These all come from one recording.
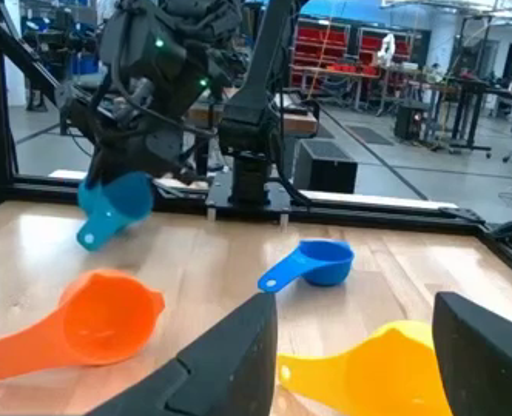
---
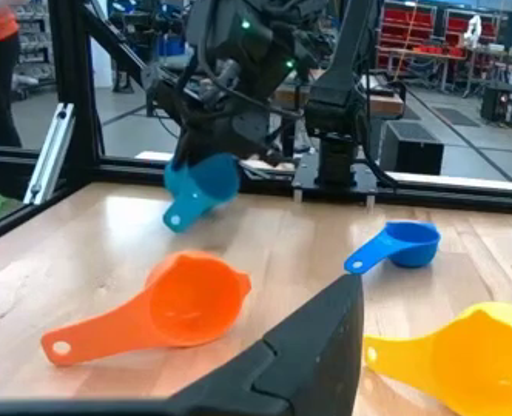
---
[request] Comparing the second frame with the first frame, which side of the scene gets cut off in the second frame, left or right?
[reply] right
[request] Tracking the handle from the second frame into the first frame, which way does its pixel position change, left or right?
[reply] left
